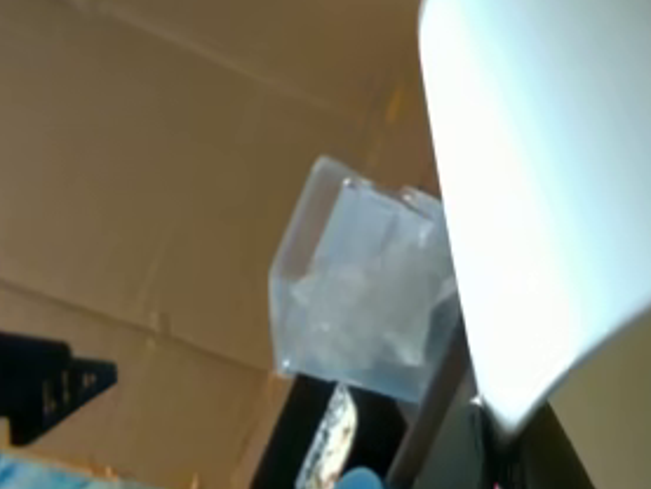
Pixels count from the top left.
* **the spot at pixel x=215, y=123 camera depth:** 43.4 inches
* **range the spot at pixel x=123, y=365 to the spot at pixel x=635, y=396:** 42.4 inches
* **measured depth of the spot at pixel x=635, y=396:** 5.3 inches
